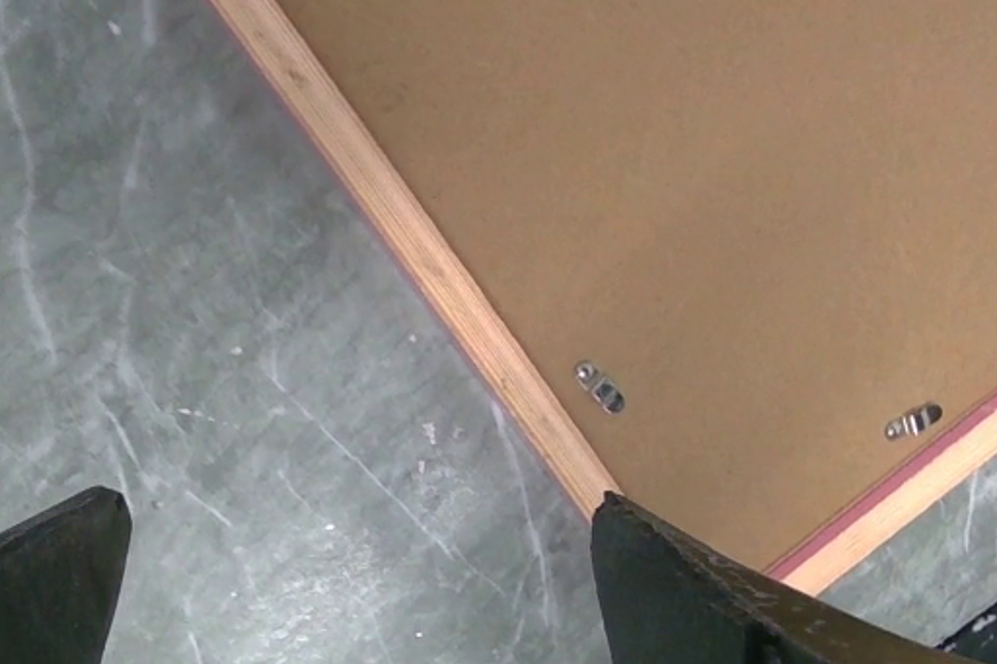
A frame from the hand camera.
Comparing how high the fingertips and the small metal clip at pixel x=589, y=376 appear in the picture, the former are lower.
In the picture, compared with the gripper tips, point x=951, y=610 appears lower.
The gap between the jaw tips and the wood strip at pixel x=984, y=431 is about 28.6 centimetres.
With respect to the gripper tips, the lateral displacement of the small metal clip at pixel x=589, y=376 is 7.5 centimetres right.
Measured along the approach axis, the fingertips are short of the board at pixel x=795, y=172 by 17.3 centimetres.
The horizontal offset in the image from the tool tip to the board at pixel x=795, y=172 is 14.9 centimetres right.
